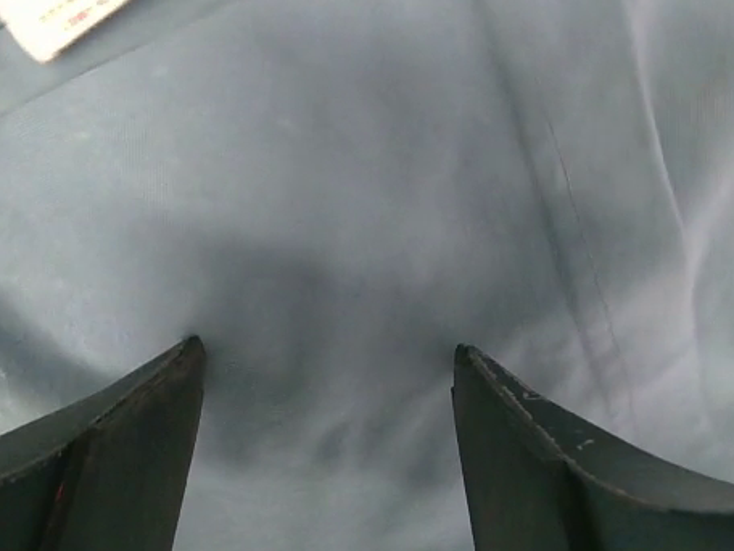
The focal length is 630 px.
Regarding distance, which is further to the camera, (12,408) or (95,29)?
(12,408)

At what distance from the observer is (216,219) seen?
14.1cm

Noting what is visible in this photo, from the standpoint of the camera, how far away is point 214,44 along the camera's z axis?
0.129 m

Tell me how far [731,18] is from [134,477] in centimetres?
15.4

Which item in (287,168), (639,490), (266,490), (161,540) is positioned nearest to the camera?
(639,490)

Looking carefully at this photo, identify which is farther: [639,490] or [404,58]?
[404,58]

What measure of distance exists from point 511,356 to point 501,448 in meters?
0.061

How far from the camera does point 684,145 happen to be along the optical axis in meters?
0.148

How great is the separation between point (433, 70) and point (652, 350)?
0.093m

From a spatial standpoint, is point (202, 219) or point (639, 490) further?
point (202, 219)

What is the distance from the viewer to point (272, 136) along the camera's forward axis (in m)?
0.136

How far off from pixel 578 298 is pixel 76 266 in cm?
12.0

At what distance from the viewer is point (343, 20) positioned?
131mm

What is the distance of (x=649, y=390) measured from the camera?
0.170 metres

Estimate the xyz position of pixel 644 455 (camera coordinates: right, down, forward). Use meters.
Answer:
(0.038, 0.024, 0.085)

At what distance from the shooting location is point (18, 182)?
13.4 centimetres

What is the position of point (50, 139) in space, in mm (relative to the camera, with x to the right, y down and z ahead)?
(-67, -29, 132)

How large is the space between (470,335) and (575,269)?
0.030m

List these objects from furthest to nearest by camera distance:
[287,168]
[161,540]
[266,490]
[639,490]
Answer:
[266,490]
[287,168]
[161,540]
[639,490]

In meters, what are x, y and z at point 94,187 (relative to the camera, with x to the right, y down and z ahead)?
(-0.059, -0.019, 0.135)

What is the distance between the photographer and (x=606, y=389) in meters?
0.168

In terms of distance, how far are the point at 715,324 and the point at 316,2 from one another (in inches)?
5.05

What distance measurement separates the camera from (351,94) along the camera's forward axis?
136 millimetres
